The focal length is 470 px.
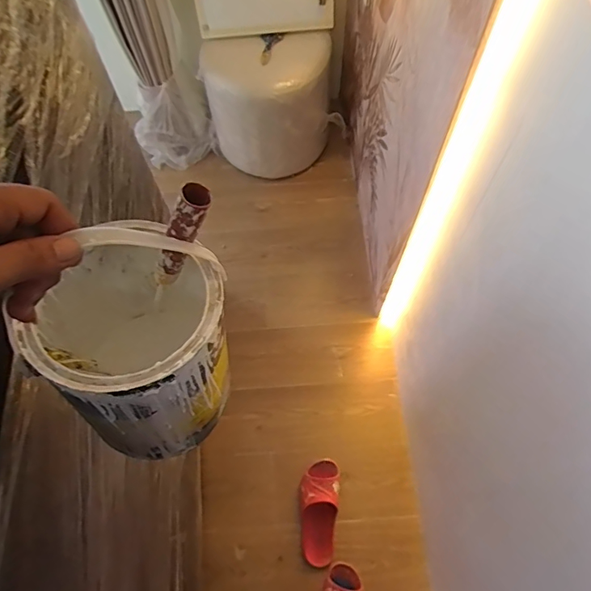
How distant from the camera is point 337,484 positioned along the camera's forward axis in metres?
1.35

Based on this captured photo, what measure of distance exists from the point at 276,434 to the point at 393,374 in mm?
451

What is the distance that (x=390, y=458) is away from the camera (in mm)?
1441

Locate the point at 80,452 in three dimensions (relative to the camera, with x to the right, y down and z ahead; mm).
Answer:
(-284, 207, 620)

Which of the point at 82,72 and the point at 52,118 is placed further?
the point at 82,72

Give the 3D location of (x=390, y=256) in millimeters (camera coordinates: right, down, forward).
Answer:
(277, -113, 1363)

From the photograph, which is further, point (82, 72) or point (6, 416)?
point (82, 72)

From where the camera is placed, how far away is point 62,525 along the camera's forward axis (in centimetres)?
54.4

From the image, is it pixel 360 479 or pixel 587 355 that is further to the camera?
pixel 360 479

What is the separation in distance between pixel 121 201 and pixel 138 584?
27.07 inches

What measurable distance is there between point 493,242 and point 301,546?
3.254 feet

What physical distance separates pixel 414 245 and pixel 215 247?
0.80 metres

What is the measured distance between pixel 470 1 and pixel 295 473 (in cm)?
121.5

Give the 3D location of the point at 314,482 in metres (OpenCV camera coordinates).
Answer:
(0.056, 0.534, 1.343)

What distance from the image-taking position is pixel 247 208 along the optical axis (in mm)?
1849

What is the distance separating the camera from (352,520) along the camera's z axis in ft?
4.48

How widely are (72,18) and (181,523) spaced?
40.57 inches

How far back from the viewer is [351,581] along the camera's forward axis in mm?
1274

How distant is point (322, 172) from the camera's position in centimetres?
192.2

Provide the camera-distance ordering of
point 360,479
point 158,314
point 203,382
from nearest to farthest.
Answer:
point 203,382
point 158,314
point 360,479

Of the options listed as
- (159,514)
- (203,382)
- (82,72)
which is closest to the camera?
(203,382)

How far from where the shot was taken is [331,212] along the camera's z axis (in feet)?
6.00

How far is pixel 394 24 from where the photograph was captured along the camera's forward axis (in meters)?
1.13
